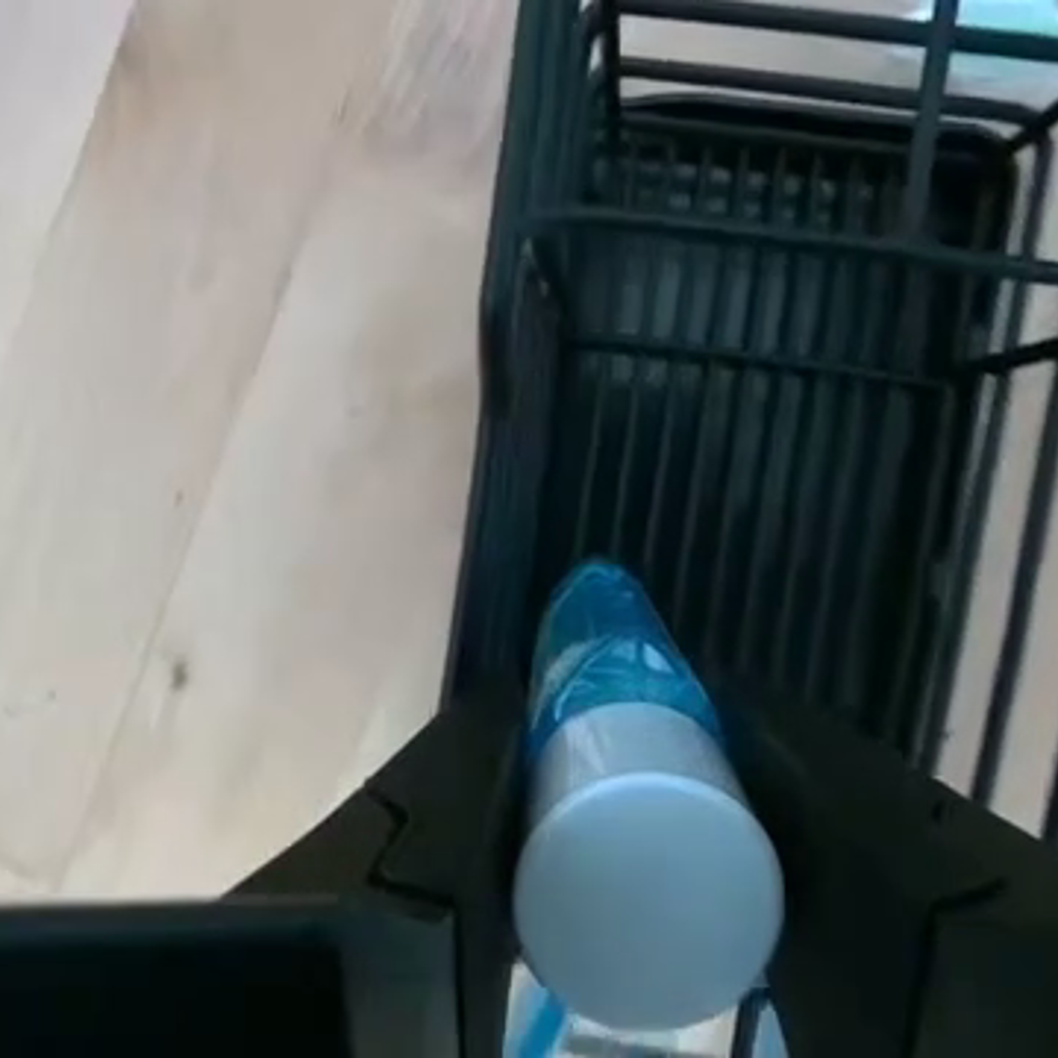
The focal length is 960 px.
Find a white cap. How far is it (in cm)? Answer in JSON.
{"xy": [648, 883], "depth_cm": 7.3}
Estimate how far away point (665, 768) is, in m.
0.074
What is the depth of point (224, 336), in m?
0.184
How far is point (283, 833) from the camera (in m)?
0.196
